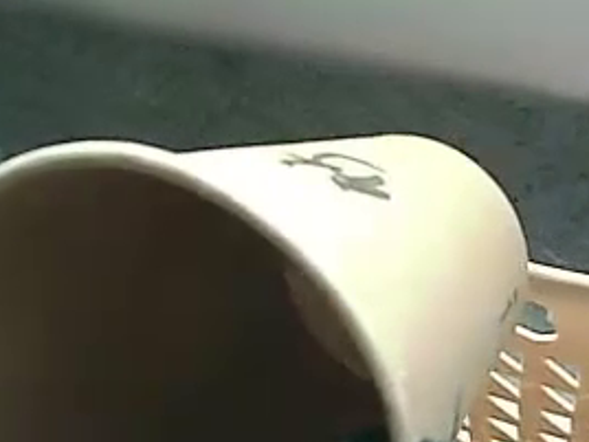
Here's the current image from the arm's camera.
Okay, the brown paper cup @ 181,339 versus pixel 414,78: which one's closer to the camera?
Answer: The brown paper cup @ 181,339.
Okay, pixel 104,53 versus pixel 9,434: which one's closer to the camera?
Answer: Pixel 9,434.
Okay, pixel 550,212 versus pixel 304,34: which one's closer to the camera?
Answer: Pixel 550,212.
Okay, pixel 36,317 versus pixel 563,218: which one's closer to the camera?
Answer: Pixel 36,317.
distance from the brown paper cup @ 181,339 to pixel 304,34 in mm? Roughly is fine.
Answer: Approximately 314 millimeters.
